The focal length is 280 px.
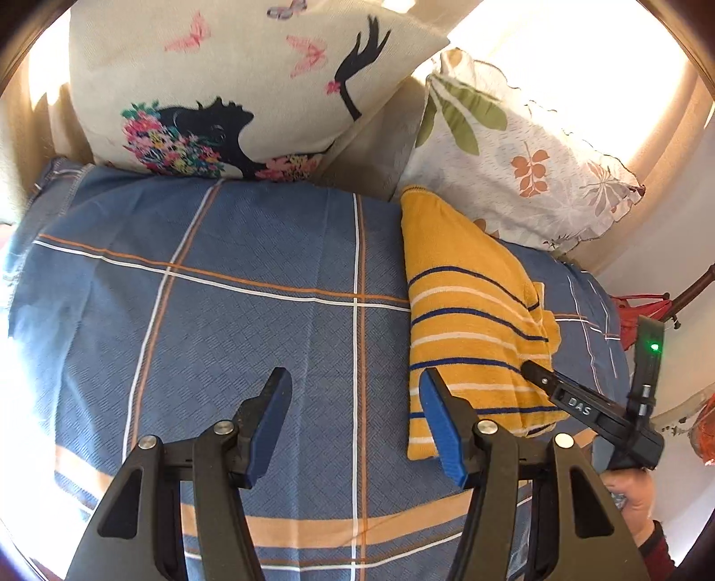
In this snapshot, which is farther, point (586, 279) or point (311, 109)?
point (586, 279)

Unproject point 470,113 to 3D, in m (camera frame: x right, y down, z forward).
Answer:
(0.127, -0.208, 0.234)

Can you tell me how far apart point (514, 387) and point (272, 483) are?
8.59 inches

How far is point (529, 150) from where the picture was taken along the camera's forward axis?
0.856 ft

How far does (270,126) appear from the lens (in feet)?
0.708

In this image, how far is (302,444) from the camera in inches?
7.25

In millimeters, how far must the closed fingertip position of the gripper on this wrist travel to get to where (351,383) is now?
97

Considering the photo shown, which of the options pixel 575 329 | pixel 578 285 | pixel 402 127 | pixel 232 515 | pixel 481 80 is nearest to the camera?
pixel 232 515

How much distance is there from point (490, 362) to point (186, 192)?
0.360m

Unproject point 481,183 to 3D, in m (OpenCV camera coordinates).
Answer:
(0.172, -0.160, 0.326)

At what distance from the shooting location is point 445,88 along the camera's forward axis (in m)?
0.217

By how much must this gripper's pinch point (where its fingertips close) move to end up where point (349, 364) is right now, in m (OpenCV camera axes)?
(-0.006, 0.019, 0.098)

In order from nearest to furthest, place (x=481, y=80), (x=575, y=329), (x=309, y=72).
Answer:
1. (x=309, y=72)
2. (x=481, y=80)
3. (x=575, y=329)

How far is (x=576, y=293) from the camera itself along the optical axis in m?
0.417

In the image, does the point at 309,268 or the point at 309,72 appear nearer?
the point at 309,72

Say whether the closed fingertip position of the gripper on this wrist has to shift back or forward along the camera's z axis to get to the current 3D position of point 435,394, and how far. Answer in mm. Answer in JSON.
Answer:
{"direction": "back", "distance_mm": 36}

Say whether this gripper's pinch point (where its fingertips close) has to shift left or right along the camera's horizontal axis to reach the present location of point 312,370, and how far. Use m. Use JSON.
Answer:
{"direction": "left", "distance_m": 0.036}

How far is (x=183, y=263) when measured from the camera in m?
0.223

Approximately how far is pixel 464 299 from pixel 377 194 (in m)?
0.257

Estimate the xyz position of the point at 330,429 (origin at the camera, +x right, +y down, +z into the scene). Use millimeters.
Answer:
(-20, 101, 196)

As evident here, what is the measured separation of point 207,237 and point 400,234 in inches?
8.73

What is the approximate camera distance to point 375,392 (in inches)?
8.74

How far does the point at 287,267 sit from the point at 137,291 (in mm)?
151

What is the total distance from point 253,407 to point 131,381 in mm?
167

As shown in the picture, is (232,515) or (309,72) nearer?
(232,515)

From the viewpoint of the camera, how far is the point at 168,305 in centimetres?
20.0

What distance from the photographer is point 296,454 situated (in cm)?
17.9
